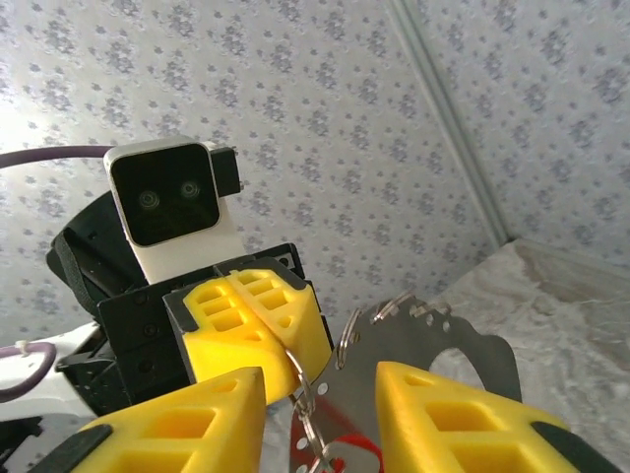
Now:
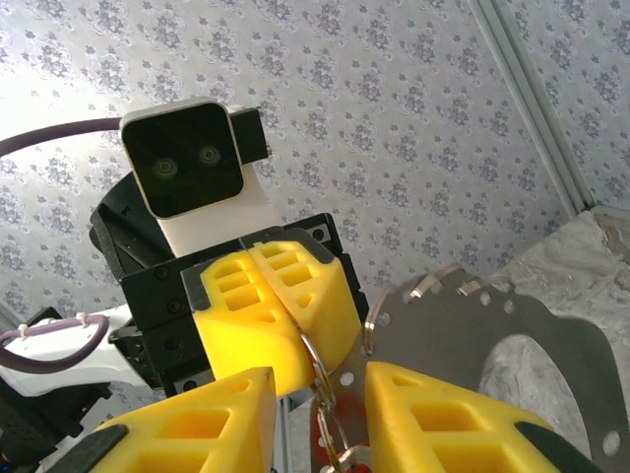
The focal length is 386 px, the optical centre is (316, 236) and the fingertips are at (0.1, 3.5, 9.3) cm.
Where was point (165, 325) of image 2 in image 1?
[140, 348]
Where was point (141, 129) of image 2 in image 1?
[129, 164]
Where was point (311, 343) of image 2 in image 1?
[295, 357]
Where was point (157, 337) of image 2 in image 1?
[132, 360]
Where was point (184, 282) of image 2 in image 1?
[168, 306]
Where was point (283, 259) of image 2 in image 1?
[259, 286]
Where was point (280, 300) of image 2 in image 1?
[262, 321]
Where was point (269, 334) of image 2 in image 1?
[258, 351]
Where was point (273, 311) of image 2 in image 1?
[258, 331]
